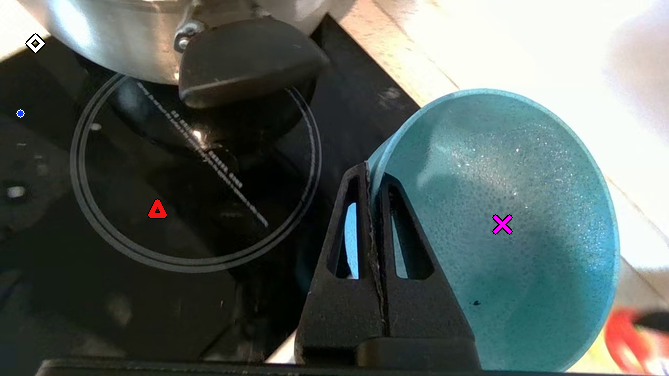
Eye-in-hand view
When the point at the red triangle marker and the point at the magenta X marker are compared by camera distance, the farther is the point at the red triangle marker.
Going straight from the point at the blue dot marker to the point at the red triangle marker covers 131 millimetres.
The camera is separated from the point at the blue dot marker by 266 millimetres.
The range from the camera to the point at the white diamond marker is 285 millimetres.
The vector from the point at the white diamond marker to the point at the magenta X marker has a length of 394 millimetres.
